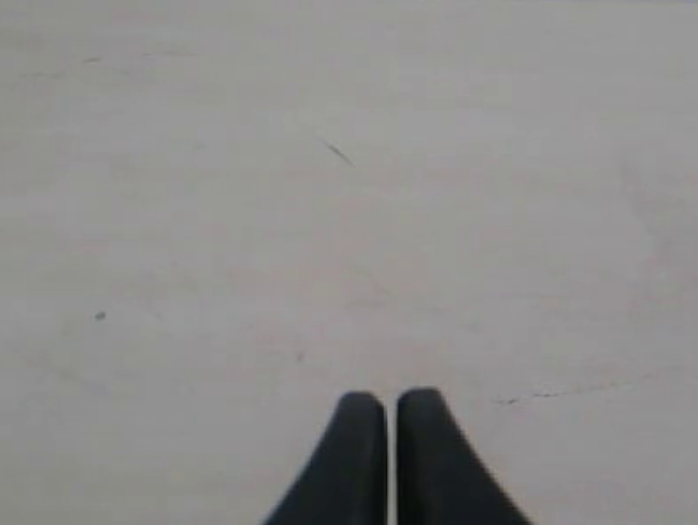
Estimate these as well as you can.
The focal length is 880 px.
is the camera less than 300 mm away from the bare pale beige matte worktop at (631, 181)
1. Yes
2. No
2

The spot at pixel (79, 43): less than 1200 mm from camera?
1. Yes
2. No
1

What distance is the spot at pixel (56, 258) from the camera at?
1. 159 mm
2. 98 mm
3. 419 mm
4. 258 mm
3

What's the 3D distance the bare pale beige matte worktop at (631, 181) to the spot at pixel (79, 43)?
1. 236 mm
2. 370 mm
2

Along the viewing direction, how far away is the spot at pixel (515, 204)?
1. 928 mm
2. 449 mm
2

Which has more distance from the camera: the spot at pixel (116, 440) or the spot at pixel (636, 127)?
1. the spot at pixel (116, 440)
2. the spot at pixel (636, 127)
2

For this image, determine the depth of the spot at pixel (529, 240).
1. 198 mm
2. 425 mm
3. 912 mm
2

What's the length of the vector from the spot at pixel (636, 127) to the spot at pixel (515, 204)?
1. 247 mm
2. 114 mm
3. 52 mm
2

